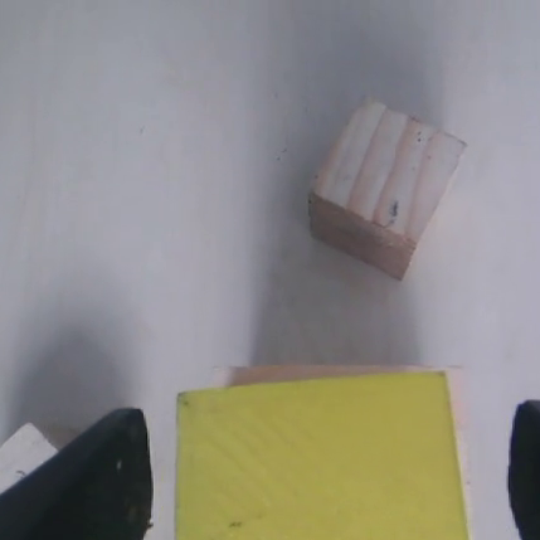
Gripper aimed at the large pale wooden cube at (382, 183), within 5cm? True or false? true
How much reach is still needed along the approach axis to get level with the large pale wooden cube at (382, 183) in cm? 15.1cm
